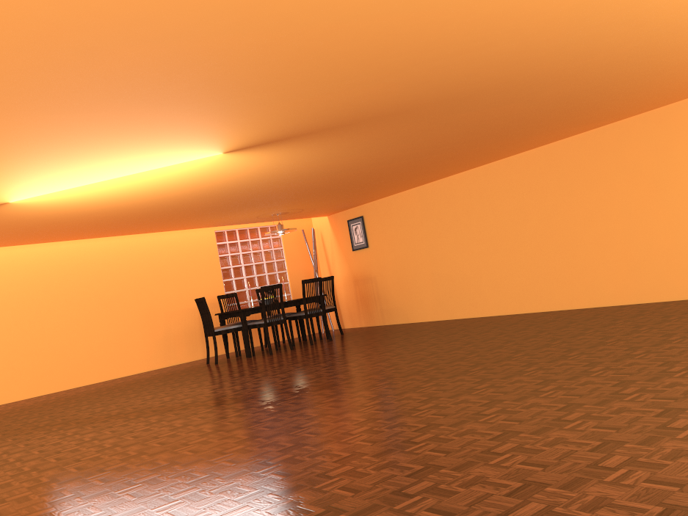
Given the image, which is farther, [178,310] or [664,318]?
[178,310]

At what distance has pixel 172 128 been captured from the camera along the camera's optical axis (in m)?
3.74

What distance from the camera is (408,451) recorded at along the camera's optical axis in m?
2.47

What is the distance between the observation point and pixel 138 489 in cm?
262

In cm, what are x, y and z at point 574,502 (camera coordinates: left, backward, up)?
(-60, -169, -64)

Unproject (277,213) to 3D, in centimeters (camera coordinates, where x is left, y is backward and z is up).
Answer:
(86, -851, 58)

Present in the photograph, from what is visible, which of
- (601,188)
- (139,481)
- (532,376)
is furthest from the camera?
(601,188)

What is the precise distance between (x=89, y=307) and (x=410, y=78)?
5897mm

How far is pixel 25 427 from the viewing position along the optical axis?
200 inches

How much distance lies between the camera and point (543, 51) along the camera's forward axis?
11.5 ft

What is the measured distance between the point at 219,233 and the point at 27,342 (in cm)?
284

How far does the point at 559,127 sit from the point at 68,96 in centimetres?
431

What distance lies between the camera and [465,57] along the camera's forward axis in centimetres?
337

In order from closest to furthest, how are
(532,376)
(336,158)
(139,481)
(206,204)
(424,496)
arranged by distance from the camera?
(424,496) → (139,481) → (532,376) → (336,158) → (206,204)

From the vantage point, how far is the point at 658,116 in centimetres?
573

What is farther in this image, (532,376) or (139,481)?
(532,376)

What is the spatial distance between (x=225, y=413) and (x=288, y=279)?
5.78 meters

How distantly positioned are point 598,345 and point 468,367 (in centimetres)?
83

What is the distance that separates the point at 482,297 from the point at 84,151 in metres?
4.98

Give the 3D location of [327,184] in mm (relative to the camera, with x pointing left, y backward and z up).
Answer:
(176, -6779, 765)

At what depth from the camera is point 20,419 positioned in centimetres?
566

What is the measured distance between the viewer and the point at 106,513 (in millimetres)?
2364
